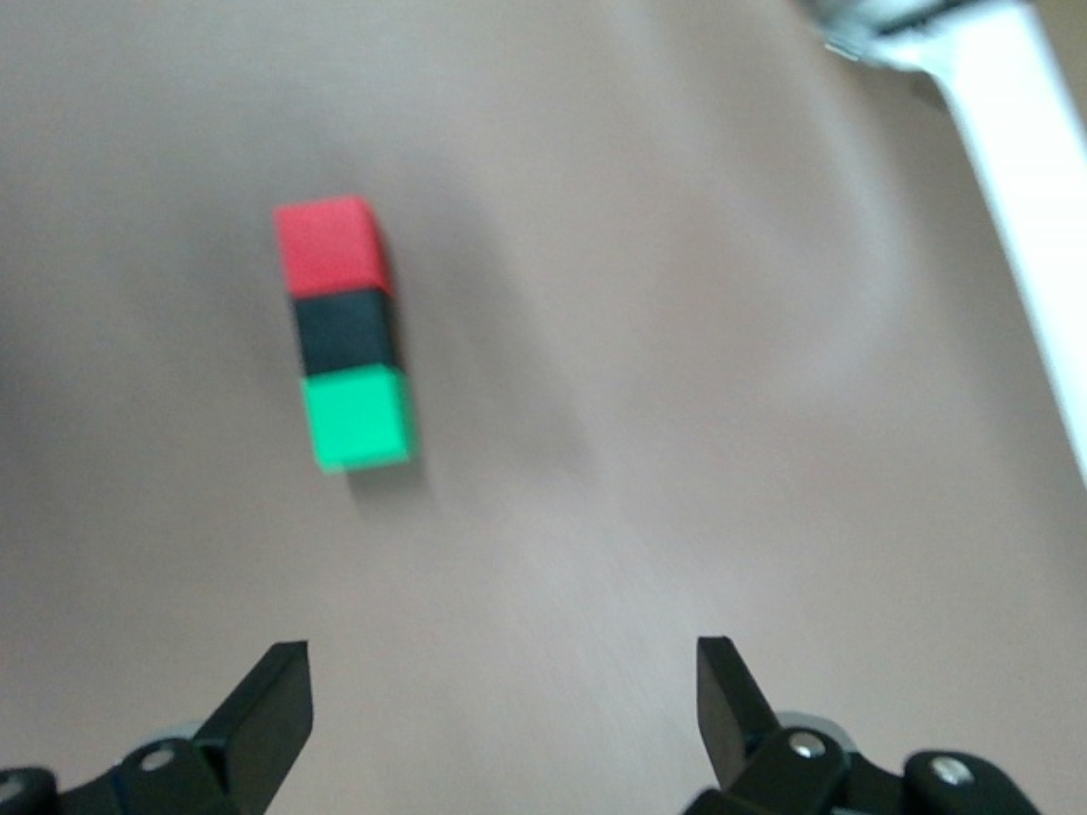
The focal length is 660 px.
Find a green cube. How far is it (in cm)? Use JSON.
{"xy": [360, 408], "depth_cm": 25.6}
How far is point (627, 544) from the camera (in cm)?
30.4
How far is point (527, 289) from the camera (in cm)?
29.9
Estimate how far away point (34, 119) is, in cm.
28.0
